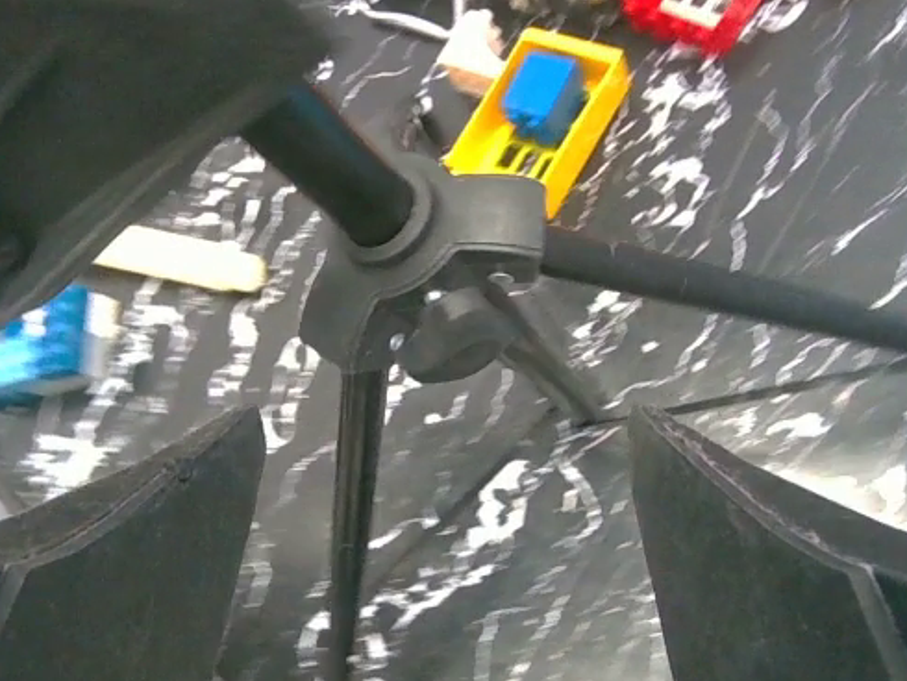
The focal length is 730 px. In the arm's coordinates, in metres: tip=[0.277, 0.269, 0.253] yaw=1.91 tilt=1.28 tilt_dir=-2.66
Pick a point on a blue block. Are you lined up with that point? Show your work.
Blue block: pixel (546, 91)
Going straight down, the gripper lands at: (646, 538)
Gap right in the image ~ -0.026 m
Gap up in the image ~ 0.244 m
Image right, in the arm's axes = (cos(yaw), sin(yaw)) = (cos(1.91), sin(1.91)) = (-0.333, 0.943)
Image up, in the arm's axes = (-sin(yaw), cos(yaw)) = (-0.943, -0.333)
Move = gap right * image right + gap up * image up = -0.026 * (-0.333, 0.943) + 0.244 * (-0.943, -0.333) = (-0.221, -0.106) m
Goal = tip + move = (0.277, 0.269) + (-0.221, -0.106) = (0.056, 0.163) m
Length of the move = sqrt((-0.221)**2 + (-0.106)**2) = 0.245 m
Lined up (within 0.02 m)? 0.245 >= 0.02, so no
